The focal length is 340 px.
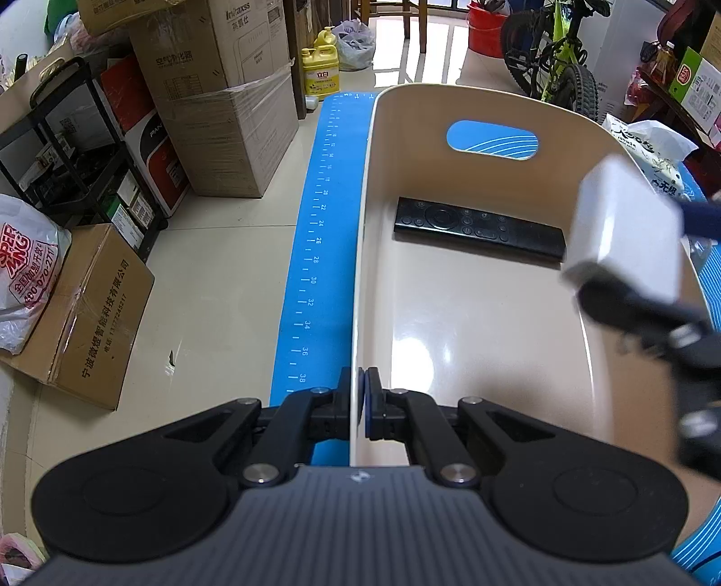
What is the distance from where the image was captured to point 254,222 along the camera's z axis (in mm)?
913

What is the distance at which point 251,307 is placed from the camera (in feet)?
2.560

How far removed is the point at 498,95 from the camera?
21.0cm

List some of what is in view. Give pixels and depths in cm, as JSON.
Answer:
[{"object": "bin floor", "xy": [443, 352], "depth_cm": 23.3}]

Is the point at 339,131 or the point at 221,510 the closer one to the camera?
the point at 221,510

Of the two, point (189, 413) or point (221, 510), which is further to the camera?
point (189, 413)

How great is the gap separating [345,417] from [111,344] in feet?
2.634

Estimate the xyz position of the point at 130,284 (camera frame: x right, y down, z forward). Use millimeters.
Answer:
(-586, -30, 703)

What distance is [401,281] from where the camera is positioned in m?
0.262

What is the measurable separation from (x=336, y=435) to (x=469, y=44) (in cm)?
232.4

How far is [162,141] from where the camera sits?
0.771m

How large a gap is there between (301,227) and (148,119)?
773mm

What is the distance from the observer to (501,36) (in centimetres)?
114.5

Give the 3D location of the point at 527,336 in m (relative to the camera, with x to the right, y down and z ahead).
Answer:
(0.128, 0.031, 0.238)

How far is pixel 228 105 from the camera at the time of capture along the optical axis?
66.5cm

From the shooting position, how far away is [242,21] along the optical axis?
1.796 ft

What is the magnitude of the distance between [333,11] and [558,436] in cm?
207.1

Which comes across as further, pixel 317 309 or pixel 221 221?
pixel 221 221
